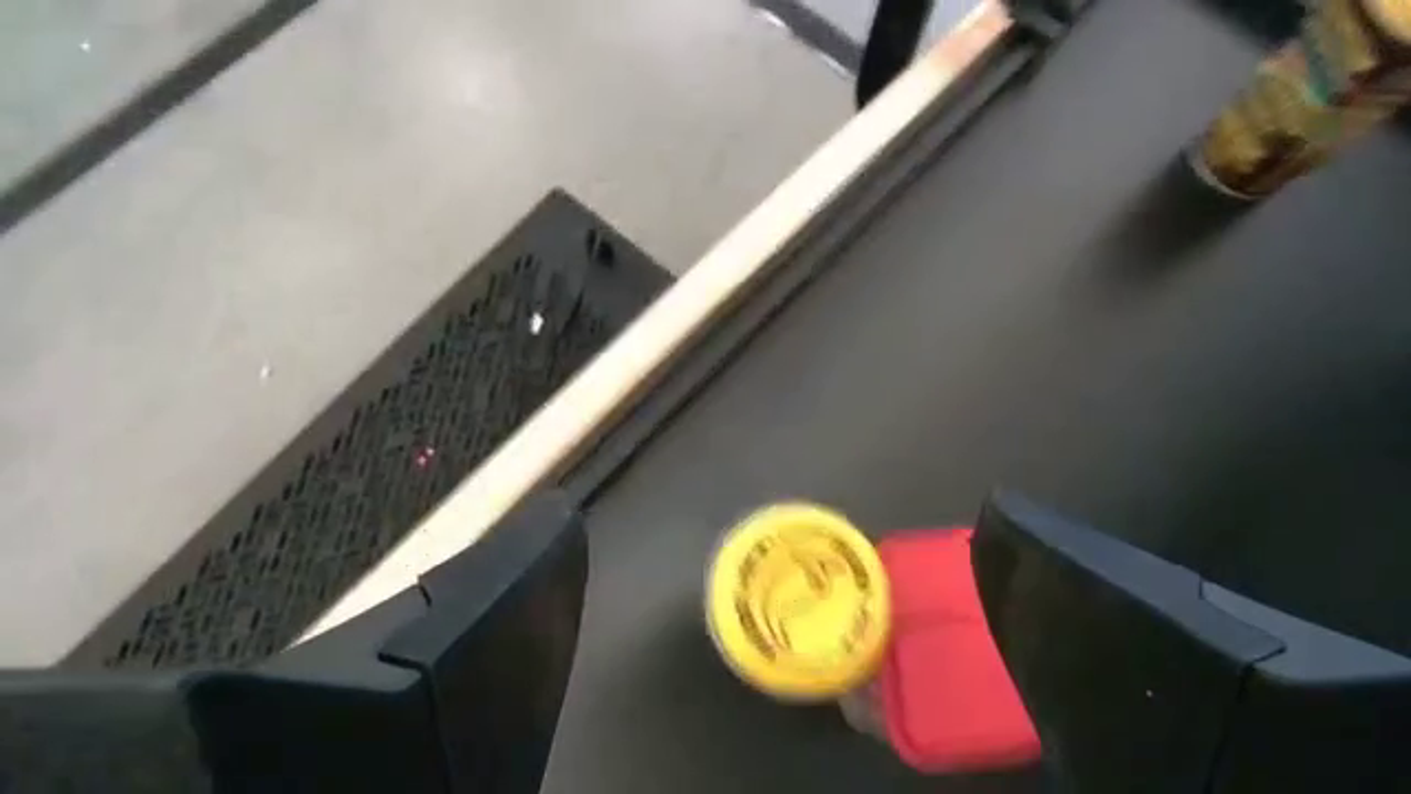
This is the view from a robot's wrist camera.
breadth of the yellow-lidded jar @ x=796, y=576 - 5 cm
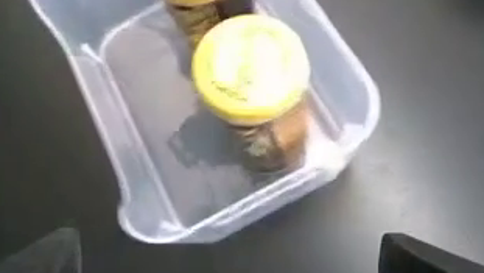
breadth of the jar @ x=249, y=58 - 5 cm
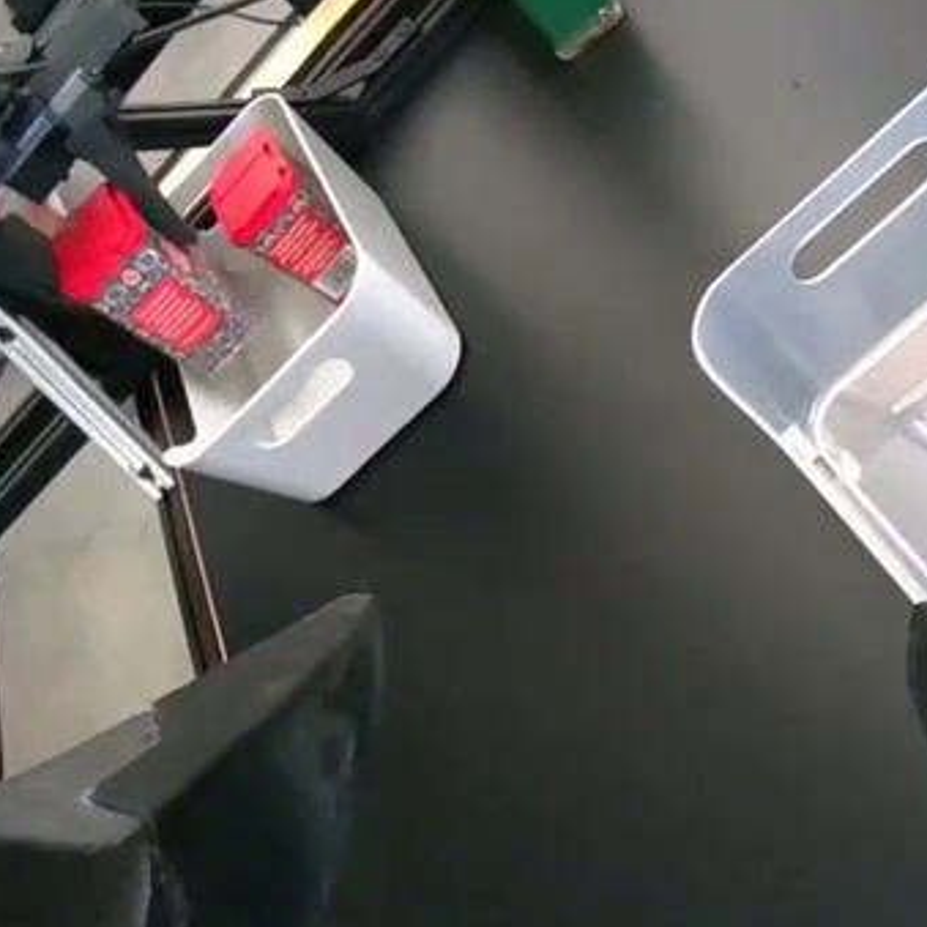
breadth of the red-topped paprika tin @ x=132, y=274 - 5 cm
